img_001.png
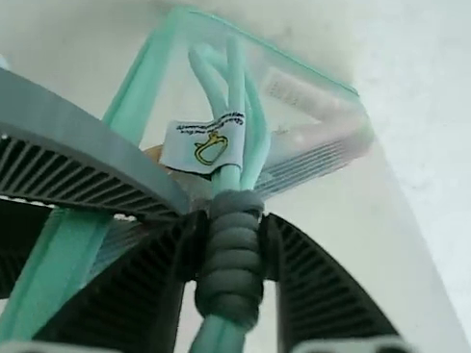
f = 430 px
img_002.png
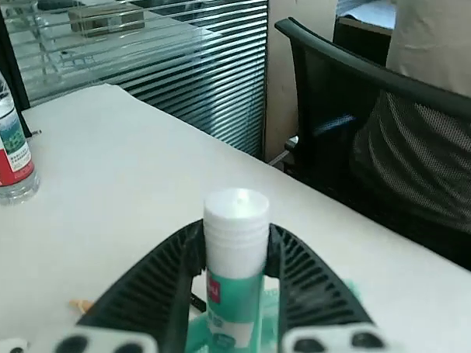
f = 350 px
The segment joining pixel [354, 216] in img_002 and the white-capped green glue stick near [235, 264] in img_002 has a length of 415 mm.
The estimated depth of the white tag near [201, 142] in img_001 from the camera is 155 mm.
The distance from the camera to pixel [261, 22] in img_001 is 260 mm.
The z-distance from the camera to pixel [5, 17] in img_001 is 235 mm.
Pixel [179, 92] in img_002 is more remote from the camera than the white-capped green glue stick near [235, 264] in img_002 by 843 mm.
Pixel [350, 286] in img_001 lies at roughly 99 mm from the camera.
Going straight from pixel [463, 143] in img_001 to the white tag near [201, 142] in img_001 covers 229 mm.
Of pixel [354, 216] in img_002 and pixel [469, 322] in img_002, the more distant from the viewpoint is pixel [354, 216] in img_002.
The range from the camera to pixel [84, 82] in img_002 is 748 mm.
